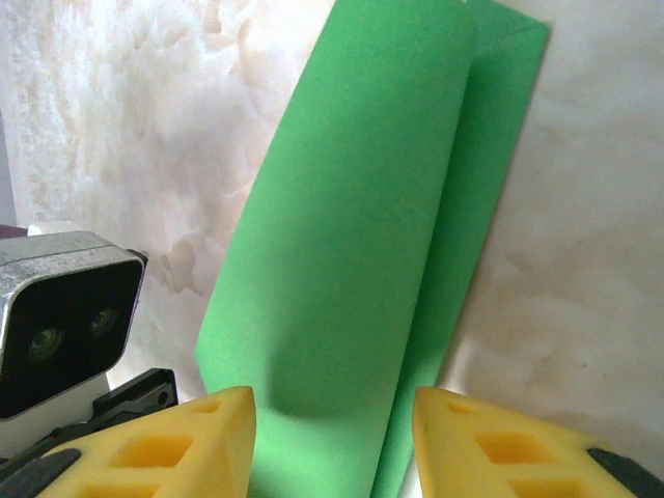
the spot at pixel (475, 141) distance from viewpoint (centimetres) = 9
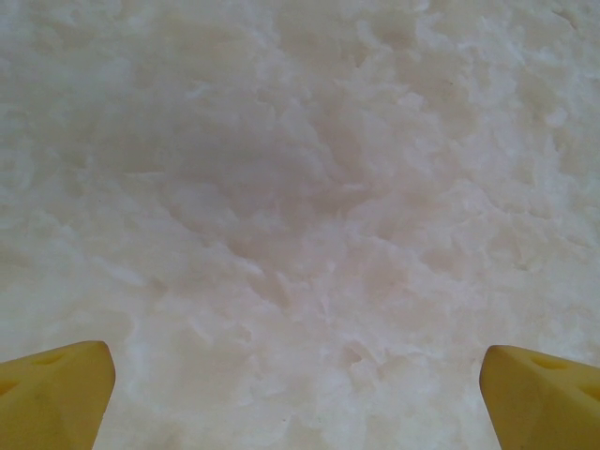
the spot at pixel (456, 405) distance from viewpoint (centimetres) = 23
